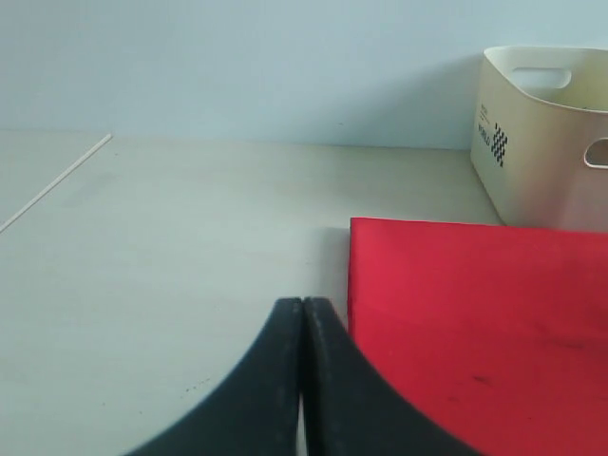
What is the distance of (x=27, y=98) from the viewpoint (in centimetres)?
68.0

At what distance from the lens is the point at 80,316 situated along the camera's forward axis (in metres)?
0.382

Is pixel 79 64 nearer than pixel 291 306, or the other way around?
pixel 291 306

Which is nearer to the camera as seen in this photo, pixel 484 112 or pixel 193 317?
pixel 193 317

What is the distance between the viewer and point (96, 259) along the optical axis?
446 mm

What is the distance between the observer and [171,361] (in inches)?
13.46

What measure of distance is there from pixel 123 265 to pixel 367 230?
0.229m

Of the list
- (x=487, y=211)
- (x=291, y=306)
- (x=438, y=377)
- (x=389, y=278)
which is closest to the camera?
(x=291, y=306)

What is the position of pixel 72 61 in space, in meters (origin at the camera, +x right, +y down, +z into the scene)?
(-0.312, -0.198, 0.641)

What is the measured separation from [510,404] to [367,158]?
1.297ft

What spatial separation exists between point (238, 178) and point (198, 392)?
1.032 ft

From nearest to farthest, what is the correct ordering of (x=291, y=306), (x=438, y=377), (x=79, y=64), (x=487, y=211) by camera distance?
(x=291, y=306)
(x=438, y=377)
(x=487, y=211)
(x=79, y=64)

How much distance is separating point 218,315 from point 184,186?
0.760 feet

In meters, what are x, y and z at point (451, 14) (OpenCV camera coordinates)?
(0.179, -0.231, 0.567)

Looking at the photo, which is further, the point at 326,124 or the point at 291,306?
the point at 326,124

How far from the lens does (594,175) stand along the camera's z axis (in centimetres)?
41.7

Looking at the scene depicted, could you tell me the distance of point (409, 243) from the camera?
0.419m

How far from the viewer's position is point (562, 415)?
0.290 m

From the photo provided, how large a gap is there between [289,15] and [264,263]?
0.324m

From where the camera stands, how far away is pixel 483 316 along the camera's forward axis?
35.7 centimetres

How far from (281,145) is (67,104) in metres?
0.313

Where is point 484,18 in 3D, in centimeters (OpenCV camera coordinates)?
(21.8, -22.6, 56.6)

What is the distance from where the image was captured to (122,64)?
637 millimetres
